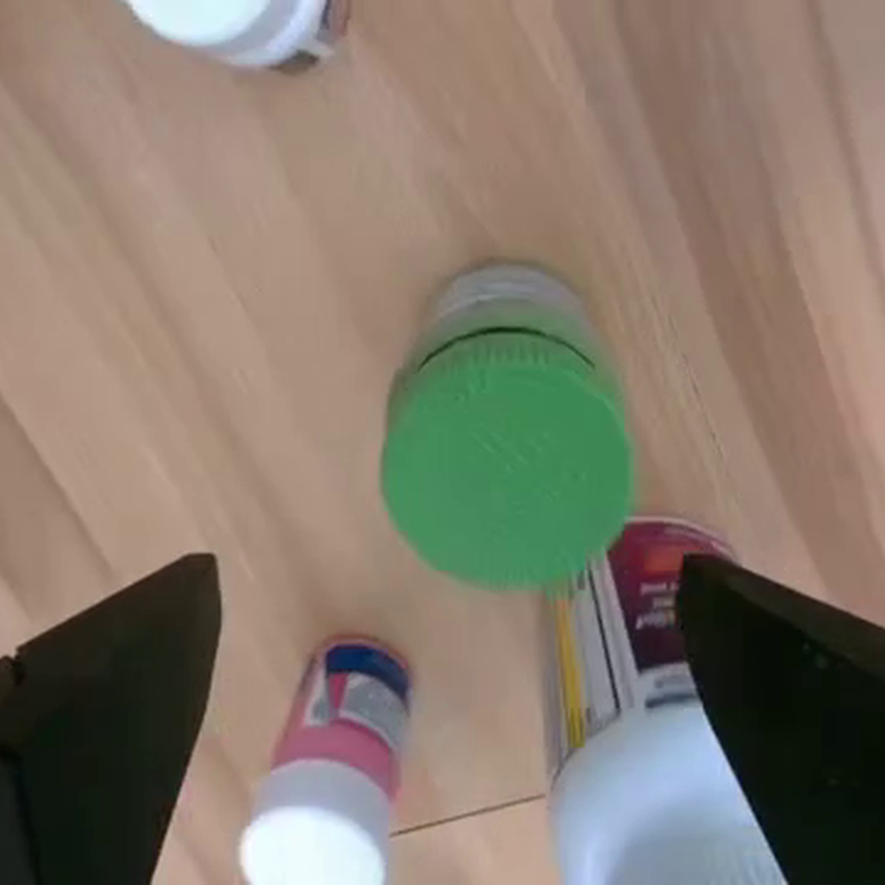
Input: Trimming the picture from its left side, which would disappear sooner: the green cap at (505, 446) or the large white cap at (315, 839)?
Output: the large white cap
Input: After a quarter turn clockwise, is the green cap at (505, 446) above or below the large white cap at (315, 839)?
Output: below
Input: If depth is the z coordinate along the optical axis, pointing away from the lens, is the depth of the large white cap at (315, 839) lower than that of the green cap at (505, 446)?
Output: no
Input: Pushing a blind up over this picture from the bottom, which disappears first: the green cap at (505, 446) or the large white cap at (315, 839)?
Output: the large white cap
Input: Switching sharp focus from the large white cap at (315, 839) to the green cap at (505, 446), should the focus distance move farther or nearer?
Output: nearer
